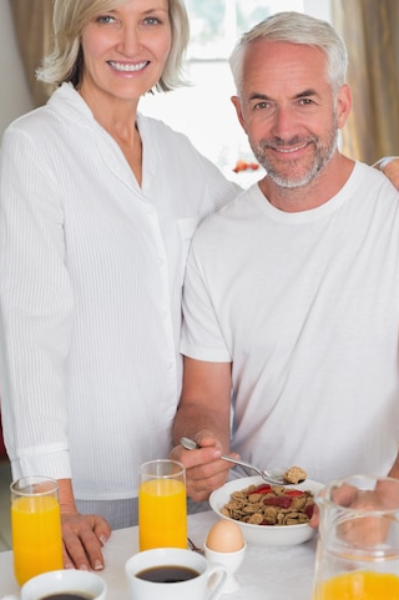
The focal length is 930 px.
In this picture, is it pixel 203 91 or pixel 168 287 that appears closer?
pixel 168 287

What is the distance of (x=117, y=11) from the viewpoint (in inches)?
70.6

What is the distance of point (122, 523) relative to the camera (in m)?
1.88

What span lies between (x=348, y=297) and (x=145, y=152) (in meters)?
0.52

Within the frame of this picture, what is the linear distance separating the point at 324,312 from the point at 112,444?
0.49m

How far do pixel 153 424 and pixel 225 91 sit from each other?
443cm

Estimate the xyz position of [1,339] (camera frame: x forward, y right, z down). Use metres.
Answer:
(1.67, -0.36, 0.07)

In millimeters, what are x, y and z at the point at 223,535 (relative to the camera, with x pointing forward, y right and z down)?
(1296, 34, 329)

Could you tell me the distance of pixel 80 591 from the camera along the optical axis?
1102mm

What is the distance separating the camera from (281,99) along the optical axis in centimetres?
183

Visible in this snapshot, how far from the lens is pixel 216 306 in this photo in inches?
74.8

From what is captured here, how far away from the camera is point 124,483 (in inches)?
73.0

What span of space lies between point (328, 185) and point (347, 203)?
6cm

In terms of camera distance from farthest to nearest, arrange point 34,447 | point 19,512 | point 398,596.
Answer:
point 34,447
point 19,512
point 398,596

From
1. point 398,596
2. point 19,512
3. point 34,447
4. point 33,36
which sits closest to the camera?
point 398,596

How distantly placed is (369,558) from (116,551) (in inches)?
19.4

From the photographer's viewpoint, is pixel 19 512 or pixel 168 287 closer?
pixel 19 512

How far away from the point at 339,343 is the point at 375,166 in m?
0.45

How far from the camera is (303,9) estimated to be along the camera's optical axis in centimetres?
593

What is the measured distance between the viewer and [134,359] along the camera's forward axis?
5.90ft

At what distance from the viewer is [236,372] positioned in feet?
6.26

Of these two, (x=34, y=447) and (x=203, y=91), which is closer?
(x=34, y=447)

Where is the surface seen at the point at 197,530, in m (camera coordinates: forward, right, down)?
(1.50, 0.00, 0.37)
